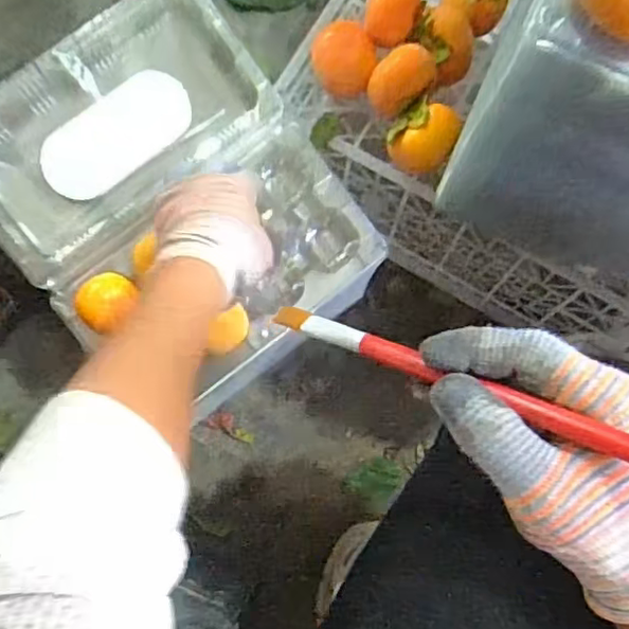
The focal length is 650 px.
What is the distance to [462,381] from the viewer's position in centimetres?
26.4

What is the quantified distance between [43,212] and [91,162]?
0.06 m

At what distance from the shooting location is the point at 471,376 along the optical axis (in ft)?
0.88

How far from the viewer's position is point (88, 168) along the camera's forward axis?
0.61 meters

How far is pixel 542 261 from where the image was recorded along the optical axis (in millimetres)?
643

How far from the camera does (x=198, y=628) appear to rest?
1.298 feet

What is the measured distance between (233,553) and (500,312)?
41.3cm

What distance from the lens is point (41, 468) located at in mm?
278

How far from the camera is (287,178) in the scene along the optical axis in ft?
2.06

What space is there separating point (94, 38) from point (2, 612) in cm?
50.1

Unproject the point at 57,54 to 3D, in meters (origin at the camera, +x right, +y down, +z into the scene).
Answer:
(-0.206, -0.201, 0.581)

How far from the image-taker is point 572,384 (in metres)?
0.25

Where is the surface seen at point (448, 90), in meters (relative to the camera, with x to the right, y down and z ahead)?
(0.124, -0.194, 0.631)

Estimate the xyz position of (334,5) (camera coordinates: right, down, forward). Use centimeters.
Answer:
(2.3, -29.4, 70.5)

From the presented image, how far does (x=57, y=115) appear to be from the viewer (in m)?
0.60
